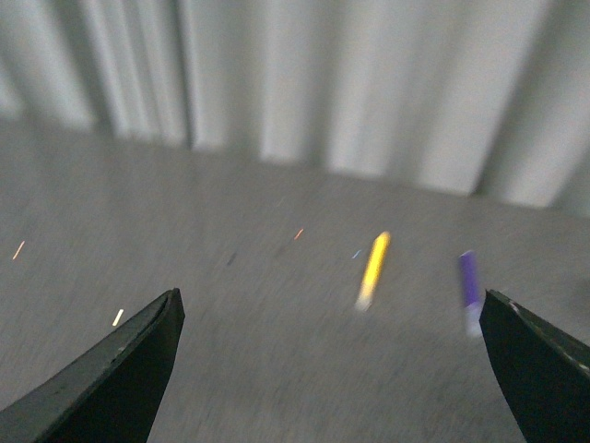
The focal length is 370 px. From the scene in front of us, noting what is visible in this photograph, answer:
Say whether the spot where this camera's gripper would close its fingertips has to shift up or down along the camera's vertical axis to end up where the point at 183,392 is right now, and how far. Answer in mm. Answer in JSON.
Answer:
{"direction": "down", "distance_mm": 124}

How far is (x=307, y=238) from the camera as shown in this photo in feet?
1.545

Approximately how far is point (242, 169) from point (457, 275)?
1.149 feet

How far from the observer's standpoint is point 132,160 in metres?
0.584

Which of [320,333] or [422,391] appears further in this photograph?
[320,333]

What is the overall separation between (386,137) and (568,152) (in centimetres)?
27.2

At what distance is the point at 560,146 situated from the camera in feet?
1.814

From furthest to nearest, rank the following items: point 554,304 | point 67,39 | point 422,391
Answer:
point 67,39 → point 554,304 → point 422,391

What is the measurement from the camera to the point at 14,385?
31.6cm

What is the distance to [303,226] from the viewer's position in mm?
488

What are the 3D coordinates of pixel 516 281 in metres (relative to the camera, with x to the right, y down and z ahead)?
(0.270, 0.066, 0.444)

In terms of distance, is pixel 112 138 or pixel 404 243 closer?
pixel 404 243

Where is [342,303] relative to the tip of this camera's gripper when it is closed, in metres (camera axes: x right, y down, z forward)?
(0.043, 0.061, 0.298)

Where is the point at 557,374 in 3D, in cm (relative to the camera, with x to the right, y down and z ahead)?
(5.4, 3.0, 7.4)

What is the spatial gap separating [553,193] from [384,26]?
38.2 cm

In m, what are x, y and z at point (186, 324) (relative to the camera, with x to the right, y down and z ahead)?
(-0.109, 0.098, 0.371)

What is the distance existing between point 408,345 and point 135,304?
285 mm

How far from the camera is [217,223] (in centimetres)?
48.1

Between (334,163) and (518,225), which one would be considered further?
(334,163)

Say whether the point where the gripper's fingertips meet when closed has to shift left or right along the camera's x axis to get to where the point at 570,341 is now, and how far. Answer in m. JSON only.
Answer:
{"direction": "right", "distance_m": 0.051}

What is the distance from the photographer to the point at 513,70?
512 millimetres

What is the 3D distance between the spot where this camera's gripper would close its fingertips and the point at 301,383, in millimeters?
262

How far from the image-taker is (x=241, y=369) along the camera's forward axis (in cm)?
33.9

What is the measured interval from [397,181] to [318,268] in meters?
0.263

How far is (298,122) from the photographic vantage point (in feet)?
2.027

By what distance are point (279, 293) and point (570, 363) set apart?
342 mm

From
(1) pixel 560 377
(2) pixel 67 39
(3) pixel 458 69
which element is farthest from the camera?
(2) pixel 67 39
